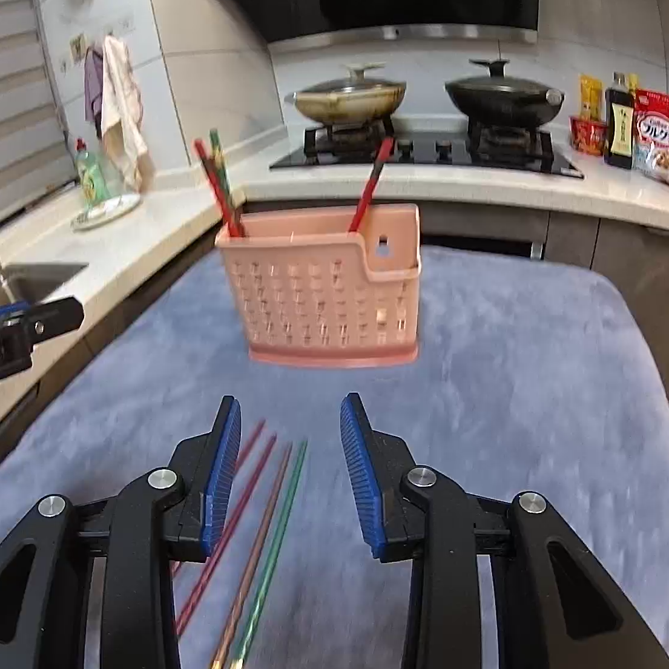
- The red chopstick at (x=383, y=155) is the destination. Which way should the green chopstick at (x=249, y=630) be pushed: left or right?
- Right.
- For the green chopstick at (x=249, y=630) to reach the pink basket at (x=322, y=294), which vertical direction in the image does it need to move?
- Up.
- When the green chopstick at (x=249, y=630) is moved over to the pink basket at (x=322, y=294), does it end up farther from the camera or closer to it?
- Farther.
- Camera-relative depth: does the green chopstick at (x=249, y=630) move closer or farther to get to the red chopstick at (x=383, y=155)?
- Farther.
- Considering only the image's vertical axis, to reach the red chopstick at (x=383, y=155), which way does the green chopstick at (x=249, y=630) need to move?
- Up.
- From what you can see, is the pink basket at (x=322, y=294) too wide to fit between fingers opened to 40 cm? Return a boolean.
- False
